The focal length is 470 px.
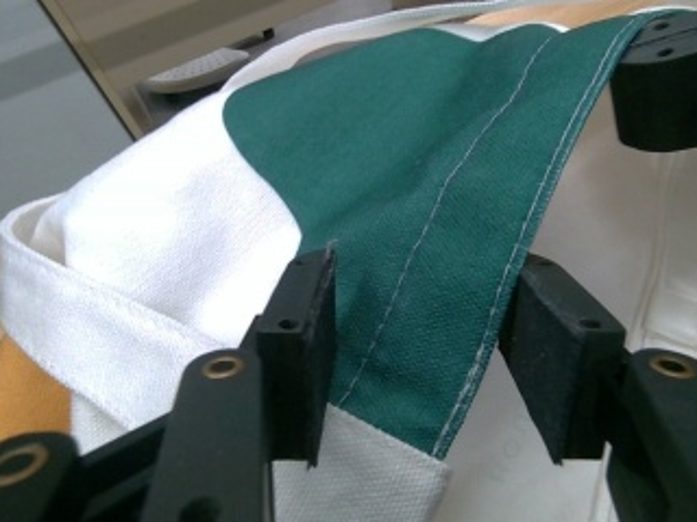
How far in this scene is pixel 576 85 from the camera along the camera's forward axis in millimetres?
109

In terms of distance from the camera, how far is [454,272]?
0.294 feet

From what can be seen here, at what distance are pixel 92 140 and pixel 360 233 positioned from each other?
145.1 centimetres

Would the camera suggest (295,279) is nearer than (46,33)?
Yes

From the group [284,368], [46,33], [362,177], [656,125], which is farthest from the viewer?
[46,33]

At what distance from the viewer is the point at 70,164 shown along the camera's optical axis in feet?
4.406

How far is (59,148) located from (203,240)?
1.417m

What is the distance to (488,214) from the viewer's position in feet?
0.299

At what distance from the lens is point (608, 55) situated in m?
0.105

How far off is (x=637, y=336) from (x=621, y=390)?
0.678 feet

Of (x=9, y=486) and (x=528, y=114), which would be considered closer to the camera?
(x=9, y=486)

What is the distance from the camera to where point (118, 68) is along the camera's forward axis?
1.268 metres

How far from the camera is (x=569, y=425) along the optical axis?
0.235 ft

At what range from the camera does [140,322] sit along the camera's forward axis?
92 mm

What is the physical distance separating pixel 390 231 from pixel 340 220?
0.020 meters

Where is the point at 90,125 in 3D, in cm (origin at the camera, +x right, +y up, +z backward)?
(-69.8, 36.9, -130.0)

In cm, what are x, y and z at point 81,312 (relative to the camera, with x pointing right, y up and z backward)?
(-5.4, -1.0, -9.7)

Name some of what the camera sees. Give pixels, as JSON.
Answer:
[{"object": "green hem", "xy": [454, 196]}]
